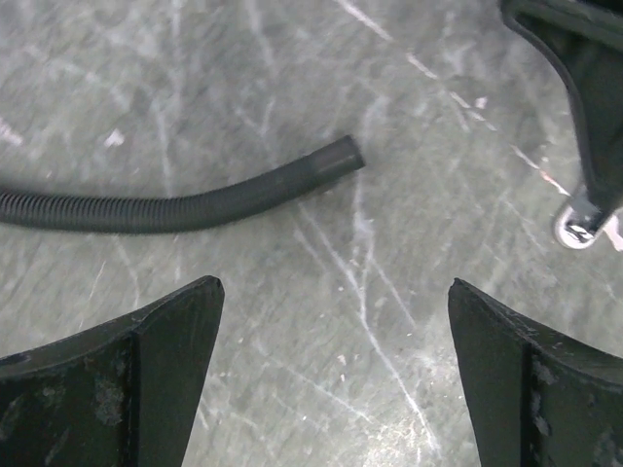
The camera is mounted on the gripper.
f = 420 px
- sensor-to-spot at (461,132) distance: 11 inches
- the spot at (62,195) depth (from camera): 11 inches
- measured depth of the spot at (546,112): 11 inches
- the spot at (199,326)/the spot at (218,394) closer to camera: The spot at (199,326)
